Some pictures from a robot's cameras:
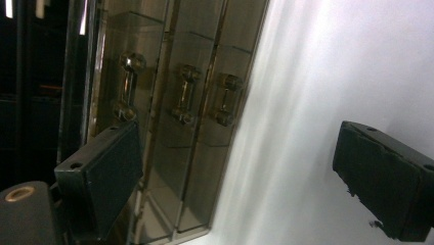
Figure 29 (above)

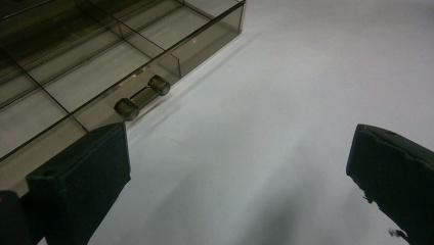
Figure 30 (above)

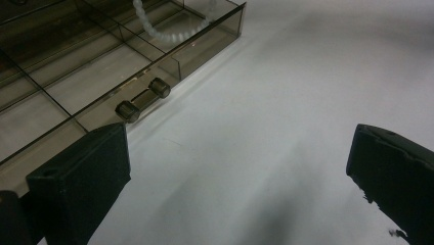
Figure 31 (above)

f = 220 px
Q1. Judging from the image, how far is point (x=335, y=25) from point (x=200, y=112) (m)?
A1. About 0.171 m

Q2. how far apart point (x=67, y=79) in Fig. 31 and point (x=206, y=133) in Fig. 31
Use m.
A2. About 0.111 m

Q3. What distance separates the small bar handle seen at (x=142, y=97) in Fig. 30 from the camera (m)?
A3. About 0.134 m

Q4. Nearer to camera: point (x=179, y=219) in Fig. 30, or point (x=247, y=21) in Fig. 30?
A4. Point (x=179, y=219) in Fig. 30

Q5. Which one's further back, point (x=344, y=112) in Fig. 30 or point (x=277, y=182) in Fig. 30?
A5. Point (x=344, y=112) in Fig. 30

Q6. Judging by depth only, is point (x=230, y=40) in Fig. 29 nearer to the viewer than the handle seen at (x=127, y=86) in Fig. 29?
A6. No

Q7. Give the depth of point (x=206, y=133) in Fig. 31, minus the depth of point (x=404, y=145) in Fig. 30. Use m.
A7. 0.077 m

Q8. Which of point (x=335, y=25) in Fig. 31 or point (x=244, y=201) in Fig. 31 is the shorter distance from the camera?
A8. Point (x=244, y=201) in Fig. 31

